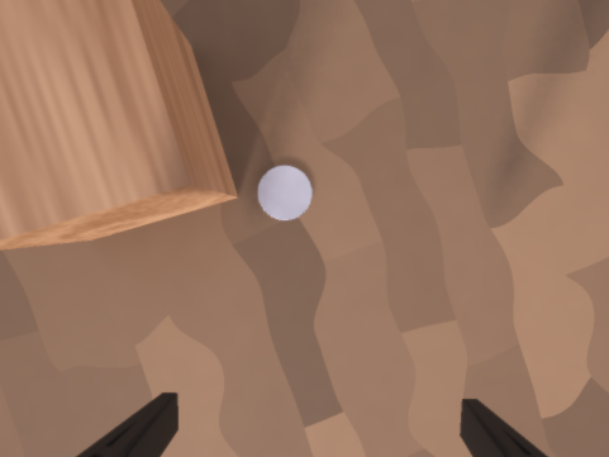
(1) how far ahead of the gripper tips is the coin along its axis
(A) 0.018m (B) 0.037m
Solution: (B)
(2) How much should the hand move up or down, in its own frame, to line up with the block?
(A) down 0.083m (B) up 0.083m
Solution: (B)
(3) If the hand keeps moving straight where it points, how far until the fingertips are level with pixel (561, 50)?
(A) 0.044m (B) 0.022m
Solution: (A)
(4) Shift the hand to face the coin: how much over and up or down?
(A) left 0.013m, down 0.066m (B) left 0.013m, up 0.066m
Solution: (B)
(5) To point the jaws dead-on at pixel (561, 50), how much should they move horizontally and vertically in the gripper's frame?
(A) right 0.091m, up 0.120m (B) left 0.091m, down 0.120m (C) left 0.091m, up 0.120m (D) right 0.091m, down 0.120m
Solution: (A)
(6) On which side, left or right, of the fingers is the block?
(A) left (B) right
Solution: (A)
